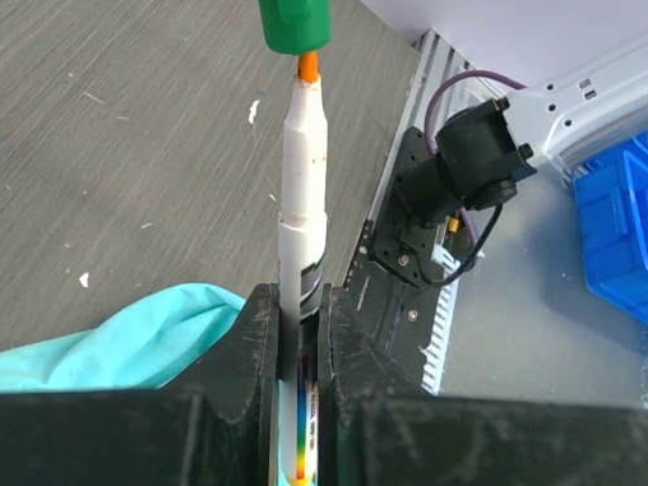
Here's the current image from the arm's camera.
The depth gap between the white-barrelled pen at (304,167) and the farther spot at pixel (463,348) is 465 mm.
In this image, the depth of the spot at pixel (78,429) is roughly 33 mm.
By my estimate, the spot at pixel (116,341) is 345 mm from the camera.
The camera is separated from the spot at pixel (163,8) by 507 mm.
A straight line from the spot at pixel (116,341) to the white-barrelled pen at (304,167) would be 285 mm long.
